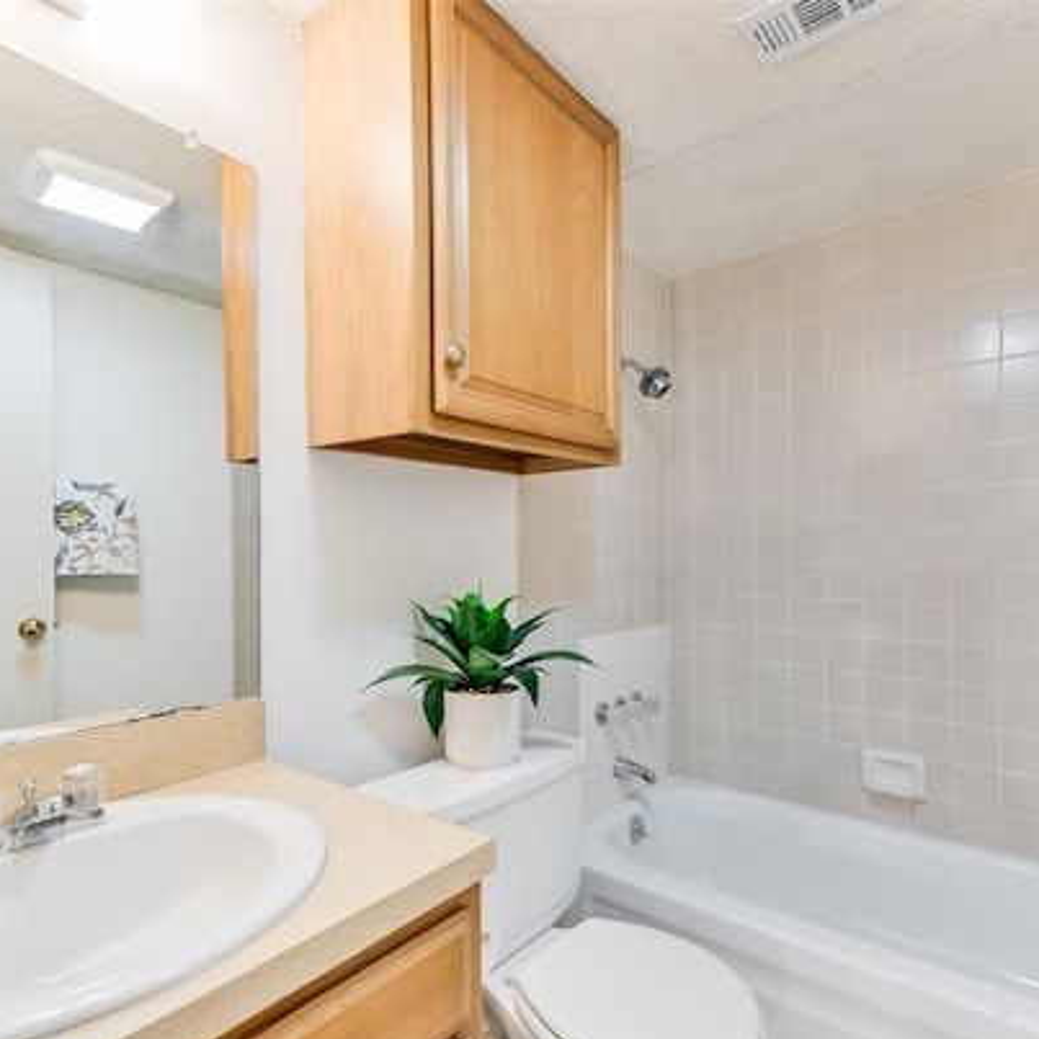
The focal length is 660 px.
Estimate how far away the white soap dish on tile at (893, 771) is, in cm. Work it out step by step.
Endpoints: (861, 773), (926, 773)
Physical span ≈ 19.2 cm
Span in pixels = 926 - 861 = 65 px
Depth = focal length × physical span / span in pixels = 660 × 19.2 / 65 = 195.0 cm
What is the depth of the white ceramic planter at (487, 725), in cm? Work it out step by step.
Endpoints: (482, 692), (482, 770)
Physical span ≈ 15.3 cm
Span in pixels = 770 - 692 = 78 px
Depth = focal length × physical span / span in pixels = 660 × 15.3 / 78 = 129.5 cm
